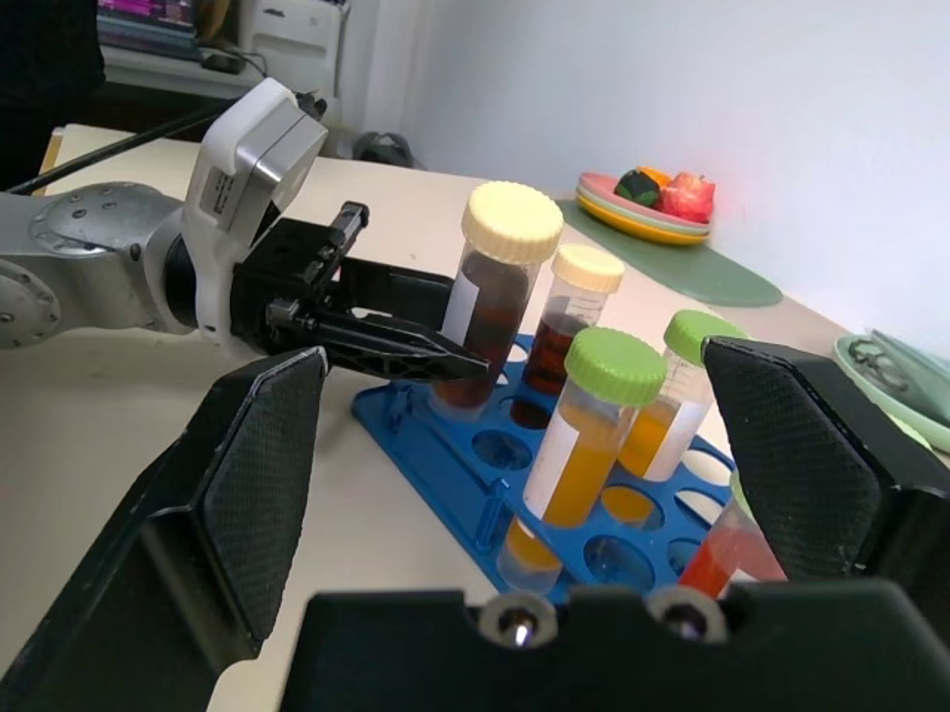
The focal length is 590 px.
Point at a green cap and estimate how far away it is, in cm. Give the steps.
Position in the image: (612, 364)
Endpoints: (570, 348), (660, 386)
Size in pixels = √((660 − 570)² + (386 − 348)²) = 98 px
Real size ≈ 3.3 cm
Distance from the camera = focal length × real size / size in pixels = 590 × 3.3 / 98 = 19.9 cm
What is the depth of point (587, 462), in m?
0.21
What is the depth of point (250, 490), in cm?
7.1
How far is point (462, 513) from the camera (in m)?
0.26
